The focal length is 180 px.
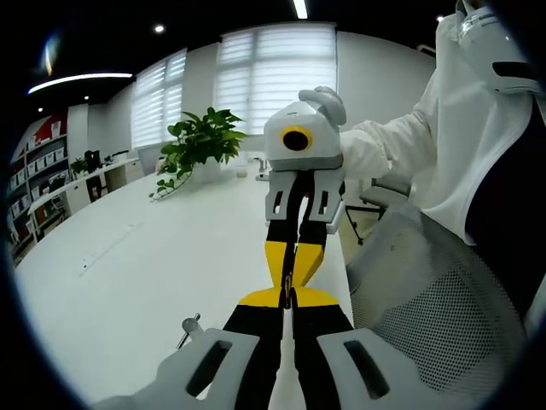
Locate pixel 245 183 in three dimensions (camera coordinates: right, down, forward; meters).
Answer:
(-0.178, -0.114, 0.806)

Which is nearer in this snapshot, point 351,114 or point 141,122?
point 351,114

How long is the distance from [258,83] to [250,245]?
7.954ft

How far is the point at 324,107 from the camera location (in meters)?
0.15

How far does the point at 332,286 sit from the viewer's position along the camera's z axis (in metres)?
0.28

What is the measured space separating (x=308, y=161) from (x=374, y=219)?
7.291 feet

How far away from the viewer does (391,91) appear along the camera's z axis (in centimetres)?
168.2

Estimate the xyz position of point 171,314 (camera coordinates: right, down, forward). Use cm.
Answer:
(-17.2, 16.2, 19.9)

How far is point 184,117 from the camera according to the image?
2.36 metres

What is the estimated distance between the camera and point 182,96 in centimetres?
220.8

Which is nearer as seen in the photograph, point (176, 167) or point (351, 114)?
point (176, 167)

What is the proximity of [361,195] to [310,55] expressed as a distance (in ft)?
6.40

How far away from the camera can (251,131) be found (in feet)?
7.52

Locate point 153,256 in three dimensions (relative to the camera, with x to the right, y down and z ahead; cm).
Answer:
(-28.9, 10.7, 31.0)

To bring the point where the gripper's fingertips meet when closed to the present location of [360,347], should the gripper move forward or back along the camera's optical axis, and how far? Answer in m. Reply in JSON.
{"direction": "back", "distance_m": 0.068}

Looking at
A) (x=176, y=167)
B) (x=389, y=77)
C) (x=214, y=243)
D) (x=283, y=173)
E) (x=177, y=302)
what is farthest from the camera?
(x=389, y=77)

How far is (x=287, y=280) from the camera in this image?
141mm

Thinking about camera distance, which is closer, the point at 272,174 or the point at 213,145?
the point at 272,174

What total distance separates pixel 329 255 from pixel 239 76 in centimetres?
265.4

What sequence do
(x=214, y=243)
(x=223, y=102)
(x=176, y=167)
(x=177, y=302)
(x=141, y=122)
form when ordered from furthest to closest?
(x=141, y=122)
(x=223, y=102)
(x=176, y=167)
(x=214, y=243)
(x=177, y=302)

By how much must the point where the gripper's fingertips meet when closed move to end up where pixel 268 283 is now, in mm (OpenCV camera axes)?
(-31, 68, 171)

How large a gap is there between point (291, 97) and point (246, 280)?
7.733 feet

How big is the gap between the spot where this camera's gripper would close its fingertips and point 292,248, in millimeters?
48

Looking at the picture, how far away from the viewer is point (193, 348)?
4.4 cm

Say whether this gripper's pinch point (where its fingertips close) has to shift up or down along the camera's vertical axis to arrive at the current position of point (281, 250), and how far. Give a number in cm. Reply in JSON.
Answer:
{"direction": "up", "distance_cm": 2.2}

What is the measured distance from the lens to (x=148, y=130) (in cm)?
256.1

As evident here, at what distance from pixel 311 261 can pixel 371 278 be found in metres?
0.19
